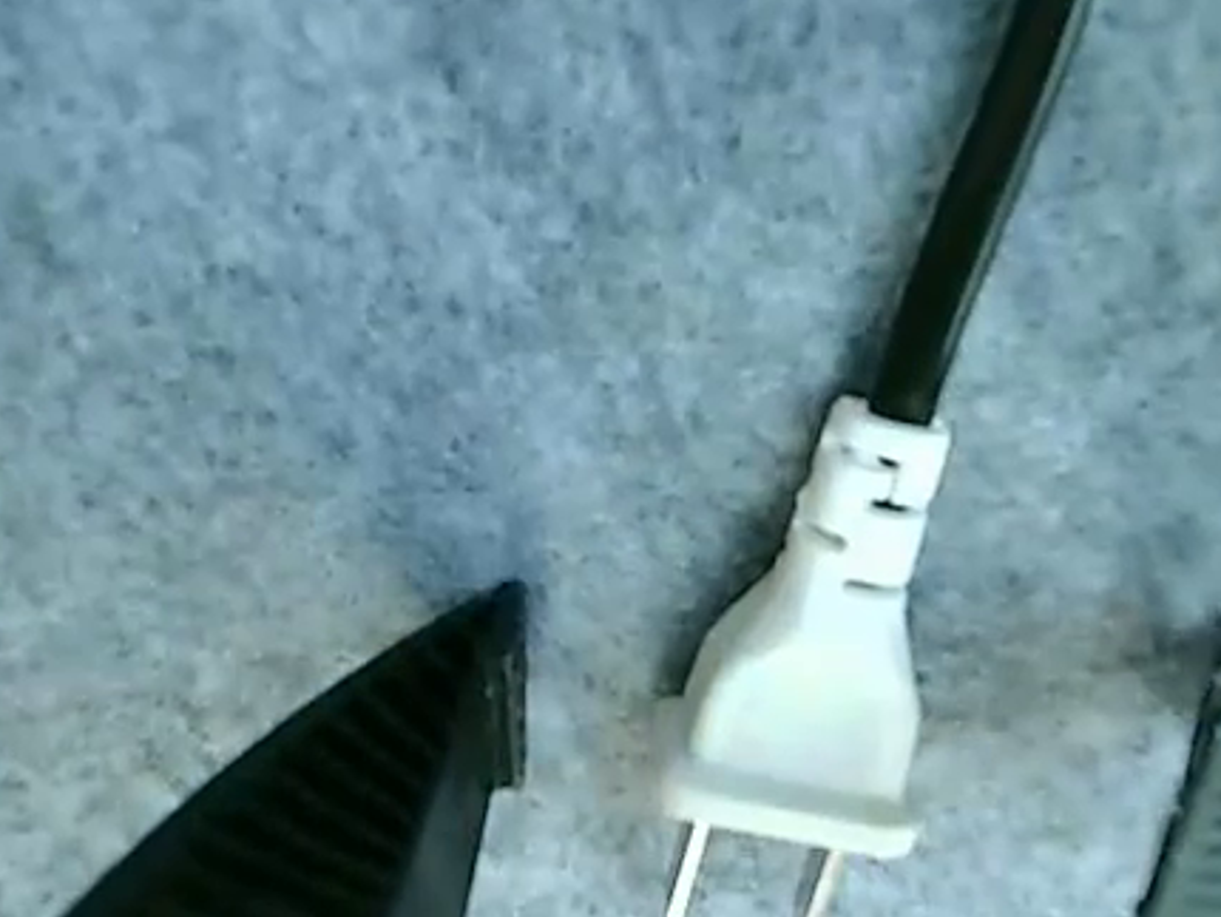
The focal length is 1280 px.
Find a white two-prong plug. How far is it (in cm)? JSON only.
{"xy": [785, 742], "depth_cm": 12.3}
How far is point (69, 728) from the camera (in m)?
0.14
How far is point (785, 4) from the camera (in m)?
0.10
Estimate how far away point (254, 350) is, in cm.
11.7
